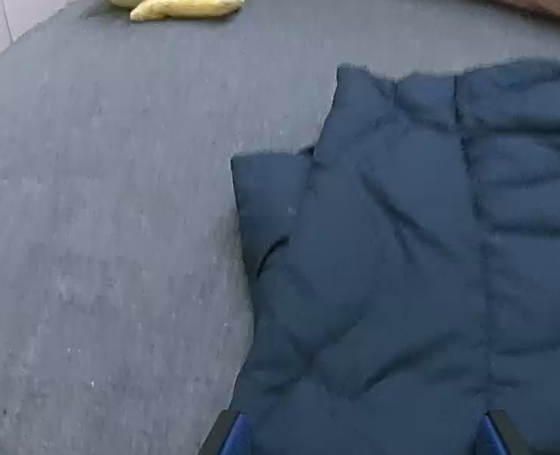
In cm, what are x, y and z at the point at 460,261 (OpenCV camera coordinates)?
(6.6, 1.2, 16.2)

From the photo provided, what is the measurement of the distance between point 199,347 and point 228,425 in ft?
0.302

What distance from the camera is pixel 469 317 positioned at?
144mm

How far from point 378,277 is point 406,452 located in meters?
0.065

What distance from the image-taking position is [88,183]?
0.272 m

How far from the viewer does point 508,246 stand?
16.5 cm

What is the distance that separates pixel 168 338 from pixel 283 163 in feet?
0.327

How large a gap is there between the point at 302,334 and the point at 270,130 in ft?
0.606

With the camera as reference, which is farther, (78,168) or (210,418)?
(78,168)

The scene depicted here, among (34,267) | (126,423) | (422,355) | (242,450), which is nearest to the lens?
(242,450)

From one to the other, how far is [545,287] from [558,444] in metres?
0.060

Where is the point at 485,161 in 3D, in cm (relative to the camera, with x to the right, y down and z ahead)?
(9.5, -3.4, 20.5)

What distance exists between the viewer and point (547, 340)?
134mm

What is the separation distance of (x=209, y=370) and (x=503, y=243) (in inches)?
5.13

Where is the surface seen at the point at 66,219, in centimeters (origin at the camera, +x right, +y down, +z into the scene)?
(-12.4, -0.8, 25.1)

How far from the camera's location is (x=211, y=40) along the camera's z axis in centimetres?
40.6

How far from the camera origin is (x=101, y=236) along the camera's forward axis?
0.241 metres

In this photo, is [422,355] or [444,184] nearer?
[422,355]

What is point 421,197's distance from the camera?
18.8cm

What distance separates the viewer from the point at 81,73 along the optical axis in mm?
370

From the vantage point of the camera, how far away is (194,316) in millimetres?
207

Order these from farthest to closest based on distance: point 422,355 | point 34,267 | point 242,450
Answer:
point 34,267 → point 422,355 → point 242,450

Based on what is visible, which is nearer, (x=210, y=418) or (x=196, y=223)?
(x=210, y=418)
